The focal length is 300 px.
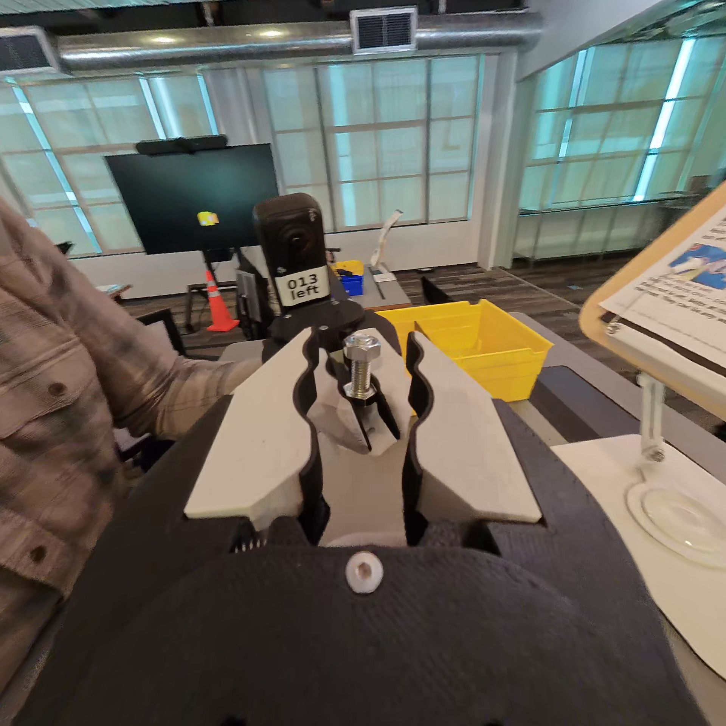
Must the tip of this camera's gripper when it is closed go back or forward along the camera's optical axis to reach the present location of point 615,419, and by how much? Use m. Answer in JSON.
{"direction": "forward", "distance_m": 0.284}

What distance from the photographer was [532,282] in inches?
173.81

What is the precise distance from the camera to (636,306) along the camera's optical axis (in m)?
0.305

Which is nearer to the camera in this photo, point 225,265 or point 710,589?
point 710,589

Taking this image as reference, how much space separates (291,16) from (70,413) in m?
5.184

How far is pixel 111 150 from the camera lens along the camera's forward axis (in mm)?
4178

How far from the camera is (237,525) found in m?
0.060

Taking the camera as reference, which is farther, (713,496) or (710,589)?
(713,496)

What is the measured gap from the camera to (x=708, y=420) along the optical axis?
1841 millimetres

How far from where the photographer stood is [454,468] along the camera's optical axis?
71 mm

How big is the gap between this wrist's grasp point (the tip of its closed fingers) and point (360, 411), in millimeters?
42

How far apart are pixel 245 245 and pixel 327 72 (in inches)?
105.96

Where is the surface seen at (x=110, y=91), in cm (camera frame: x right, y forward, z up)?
(-322.4, 388.5, 346.0)

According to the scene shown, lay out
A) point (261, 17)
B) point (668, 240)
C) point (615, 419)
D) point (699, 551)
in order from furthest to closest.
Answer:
point (261, 17)
point (615, 419)
point (668, 240)
point (699, 551)

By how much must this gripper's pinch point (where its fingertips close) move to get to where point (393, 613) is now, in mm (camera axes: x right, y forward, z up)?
(4, -107, -52)

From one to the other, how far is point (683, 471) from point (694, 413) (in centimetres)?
234.8

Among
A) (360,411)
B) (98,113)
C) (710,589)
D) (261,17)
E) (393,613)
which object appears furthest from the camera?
(98,113)

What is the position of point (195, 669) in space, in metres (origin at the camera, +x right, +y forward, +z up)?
(-0.022, 0.040, -0.040)

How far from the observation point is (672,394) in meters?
2.129

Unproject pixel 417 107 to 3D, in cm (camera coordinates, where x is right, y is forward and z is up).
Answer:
(77.7, 433.3, 362.8)

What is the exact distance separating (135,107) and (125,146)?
0.508 meters

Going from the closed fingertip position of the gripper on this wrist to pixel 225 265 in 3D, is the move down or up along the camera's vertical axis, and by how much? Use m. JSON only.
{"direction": "up", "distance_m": 1.530}

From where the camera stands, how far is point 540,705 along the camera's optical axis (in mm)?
38

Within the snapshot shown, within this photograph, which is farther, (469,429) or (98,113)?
(98,113)

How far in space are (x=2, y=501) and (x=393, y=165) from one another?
5477mm

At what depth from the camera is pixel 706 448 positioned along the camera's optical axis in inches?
15.04

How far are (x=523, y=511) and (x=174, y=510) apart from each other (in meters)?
0.072
